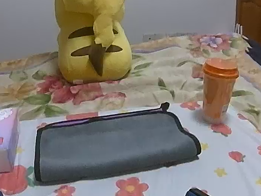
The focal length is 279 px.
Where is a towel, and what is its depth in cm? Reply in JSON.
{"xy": [116, 147], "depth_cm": 51.4}
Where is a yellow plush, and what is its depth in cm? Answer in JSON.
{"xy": [94, 17], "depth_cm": 75.5}
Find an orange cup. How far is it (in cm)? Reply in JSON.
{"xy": [219, 96], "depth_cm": 54.9}
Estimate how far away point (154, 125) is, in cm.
57.7
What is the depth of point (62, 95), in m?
0.779
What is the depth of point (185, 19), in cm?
181.7
